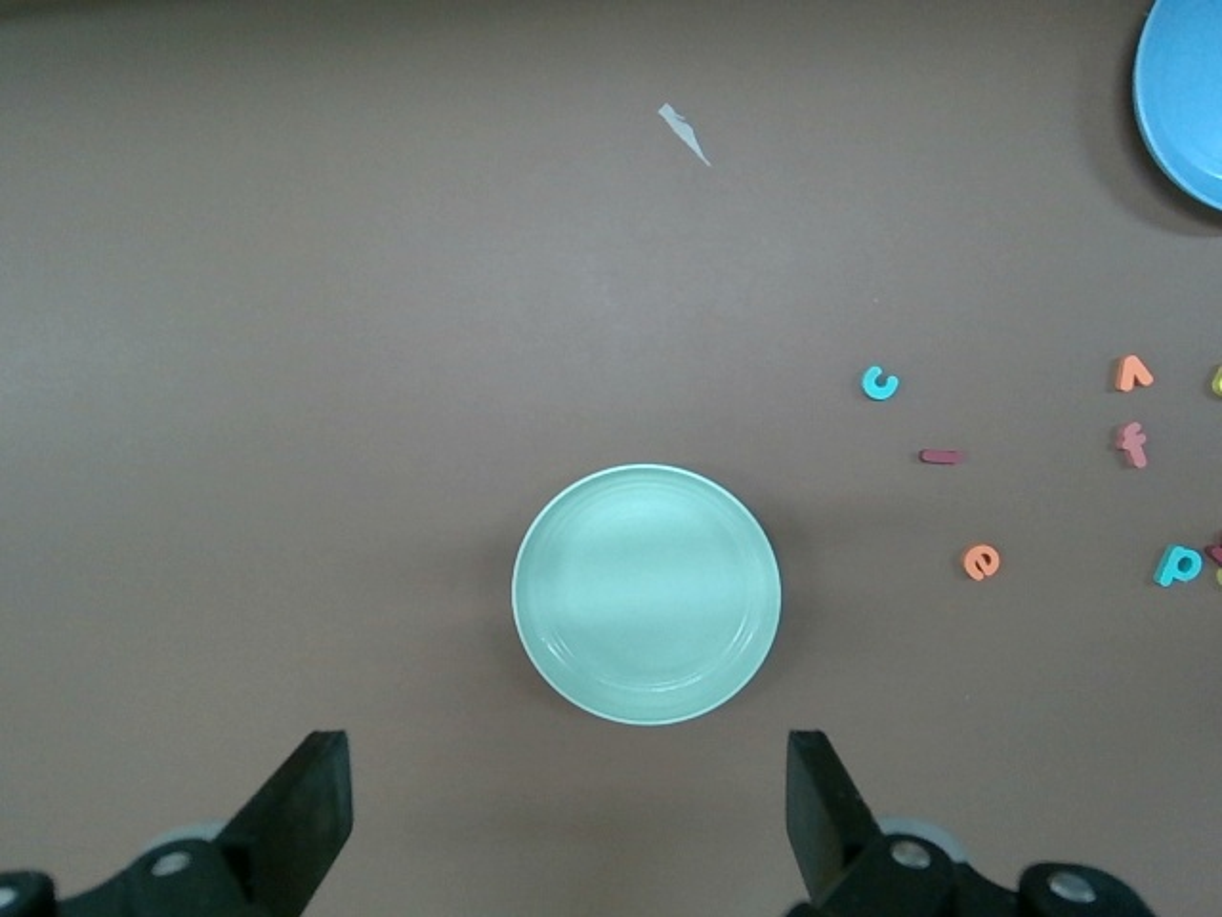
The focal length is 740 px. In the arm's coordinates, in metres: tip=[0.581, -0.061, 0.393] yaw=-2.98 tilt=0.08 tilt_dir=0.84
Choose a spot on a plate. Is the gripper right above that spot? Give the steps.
Plate: pixel (646, 577)
Where the gripper would land: (635, 480)
Offset right in the image ≈ 0.007 m
Offset up in the image ≈ -0.076 m
Image right, in the arm's axes = (cos(yaw), sin(yaw)) = (cos(-2.98), sin(-2.98)) = (-0.987, -0.161)
Image up, in the arm's axes = (-sin(yaw), cos(yaw)) = (0.161, -0.987)
Move = offset right · image right + offset up · image up = 0.007 · (-0.987, -0.161) + (-0.076) · (0.161, -0.987) = (-0.019, 0.074) m
New position = tip + move = (0.581, -0.061) + (-0.019, 0.074) = (0.562, 0.013) m
Distance to move = √((-0.019)² + 0.074²) = 0.076 m
Lined up (within 0.02 m)? 0.076 ≥ 0.02, so no
